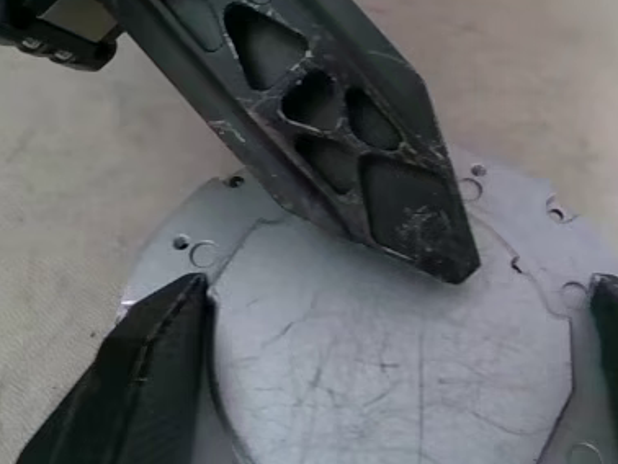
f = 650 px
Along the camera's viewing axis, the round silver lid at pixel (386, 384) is 96 millimetres out.
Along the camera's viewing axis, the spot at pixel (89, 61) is 115 millimetres out.
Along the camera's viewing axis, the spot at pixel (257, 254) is 106 millimetres out.
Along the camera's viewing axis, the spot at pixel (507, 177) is 111 millimetres out.
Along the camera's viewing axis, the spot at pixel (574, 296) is 102 millimetres out.
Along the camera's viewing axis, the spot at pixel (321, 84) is 87 millimetres out.
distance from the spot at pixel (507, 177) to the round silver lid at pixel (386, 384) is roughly 43 millimetres
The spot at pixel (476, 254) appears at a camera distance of 97 millimetres.
